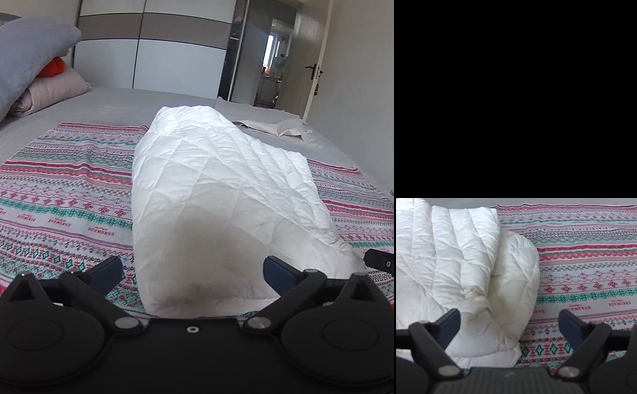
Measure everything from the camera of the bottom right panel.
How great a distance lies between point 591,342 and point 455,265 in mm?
188

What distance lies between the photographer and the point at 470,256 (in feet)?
0.78

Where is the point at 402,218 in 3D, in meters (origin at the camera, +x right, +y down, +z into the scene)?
(-0.184, -0.119, 0.273)

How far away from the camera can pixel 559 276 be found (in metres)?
0.35

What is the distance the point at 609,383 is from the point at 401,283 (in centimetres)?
22.7

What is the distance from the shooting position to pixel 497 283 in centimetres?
25.3

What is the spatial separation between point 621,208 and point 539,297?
0.53 meters

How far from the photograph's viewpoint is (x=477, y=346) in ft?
0.57

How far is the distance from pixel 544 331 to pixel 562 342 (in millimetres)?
29

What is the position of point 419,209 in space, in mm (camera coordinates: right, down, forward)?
(-159, -138, 284)

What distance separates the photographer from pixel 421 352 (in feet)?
0.23

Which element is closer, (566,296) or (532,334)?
(532,334)

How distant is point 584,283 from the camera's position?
0.33m

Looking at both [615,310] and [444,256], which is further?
[615,310]

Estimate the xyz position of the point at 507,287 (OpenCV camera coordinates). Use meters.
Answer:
(-0.011, -0.011, 0.253)

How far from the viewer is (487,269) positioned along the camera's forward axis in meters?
0.23

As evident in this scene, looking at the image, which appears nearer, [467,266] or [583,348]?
[583,348]

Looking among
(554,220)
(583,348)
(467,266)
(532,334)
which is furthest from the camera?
(554,220)

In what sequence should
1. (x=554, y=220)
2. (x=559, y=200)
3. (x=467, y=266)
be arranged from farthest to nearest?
1. (x=559, y=200)
2. (x=554, y=220)
3. (x=467, y=266)

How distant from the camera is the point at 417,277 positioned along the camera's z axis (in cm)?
21.5

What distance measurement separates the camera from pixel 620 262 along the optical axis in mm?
365

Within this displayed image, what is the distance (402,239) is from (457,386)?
0.26 m

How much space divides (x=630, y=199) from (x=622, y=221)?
0.27 metres
